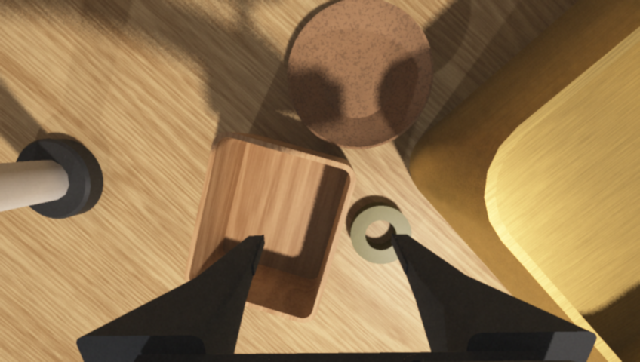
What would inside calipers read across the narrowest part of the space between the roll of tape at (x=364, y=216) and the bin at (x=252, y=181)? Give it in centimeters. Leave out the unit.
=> 1.4
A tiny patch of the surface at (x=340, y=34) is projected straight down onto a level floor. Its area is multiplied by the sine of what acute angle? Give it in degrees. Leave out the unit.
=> 49
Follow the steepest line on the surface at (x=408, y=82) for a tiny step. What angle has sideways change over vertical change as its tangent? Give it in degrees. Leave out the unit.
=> 48
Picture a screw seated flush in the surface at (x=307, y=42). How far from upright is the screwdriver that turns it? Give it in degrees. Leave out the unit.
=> 45
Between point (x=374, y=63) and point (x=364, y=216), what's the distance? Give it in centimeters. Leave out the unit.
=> 15.3
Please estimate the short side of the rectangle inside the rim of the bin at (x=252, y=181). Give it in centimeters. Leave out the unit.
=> 11.4
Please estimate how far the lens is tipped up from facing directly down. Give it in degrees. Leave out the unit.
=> 9
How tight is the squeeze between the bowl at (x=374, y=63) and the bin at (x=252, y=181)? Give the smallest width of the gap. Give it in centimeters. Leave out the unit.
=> 1.1
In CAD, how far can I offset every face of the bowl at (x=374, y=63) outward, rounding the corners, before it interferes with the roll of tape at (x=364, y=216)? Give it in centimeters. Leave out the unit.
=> 6.2
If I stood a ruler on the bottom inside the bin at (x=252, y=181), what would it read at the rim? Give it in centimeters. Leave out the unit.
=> 7.1
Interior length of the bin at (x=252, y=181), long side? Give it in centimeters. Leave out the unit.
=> 13.6
